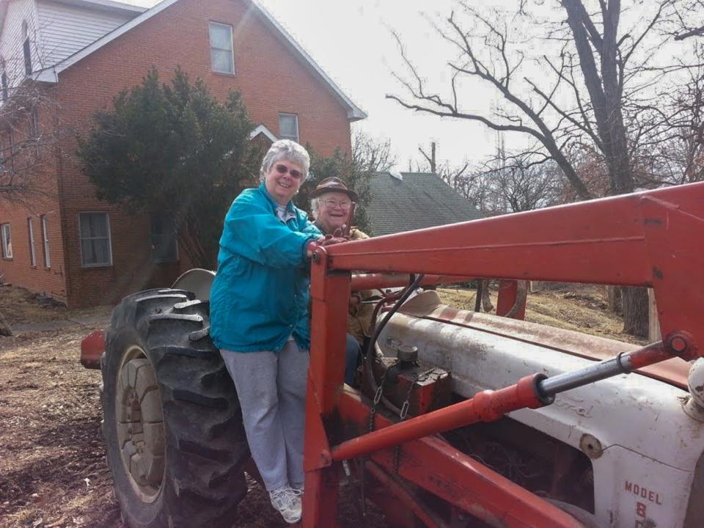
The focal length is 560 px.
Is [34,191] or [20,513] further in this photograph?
[34,191]

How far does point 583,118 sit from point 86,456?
9.67 m

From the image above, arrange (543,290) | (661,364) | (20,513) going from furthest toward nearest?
1. (543,290)
2. (20,513)
3. (661,364)

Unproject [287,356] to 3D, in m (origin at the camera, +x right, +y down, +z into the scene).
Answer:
(-0.28, 0.41, 2.45)

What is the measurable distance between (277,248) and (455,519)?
3.80 feet

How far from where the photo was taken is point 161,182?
12688 mm

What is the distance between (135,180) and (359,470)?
39.6 feet

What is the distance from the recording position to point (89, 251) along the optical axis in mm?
14734

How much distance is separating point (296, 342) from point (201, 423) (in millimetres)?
529

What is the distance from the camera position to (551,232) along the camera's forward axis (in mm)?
1374

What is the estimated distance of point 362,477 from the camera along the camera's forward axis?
85.5 inches

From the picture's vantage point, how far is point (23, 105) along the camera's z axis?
11375 millimetres

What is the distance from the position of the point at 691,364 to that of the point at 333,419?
1.28 meters

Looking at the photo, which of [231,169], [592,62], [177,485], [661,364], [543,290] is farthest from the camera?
[543,290]

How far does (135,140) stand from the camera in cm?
1248

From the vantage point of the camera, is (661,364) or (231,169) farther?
(231,169)

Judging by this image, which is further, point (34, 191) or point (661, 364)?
point (34, 191)

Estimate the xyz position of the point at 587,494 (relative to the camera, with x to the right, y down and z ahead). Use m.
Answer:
(0.81, 0.79, 1.92)

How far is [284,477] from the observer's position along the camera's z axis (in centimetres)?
233

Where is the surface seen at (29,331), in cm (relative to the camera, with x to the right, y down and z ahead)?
(-606, 128, 1051)

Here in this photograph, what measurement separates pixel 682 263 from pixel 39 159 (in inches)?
511

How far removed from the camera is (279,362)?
2449 mm

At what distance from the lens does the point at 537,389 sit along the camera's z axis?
4.81ft
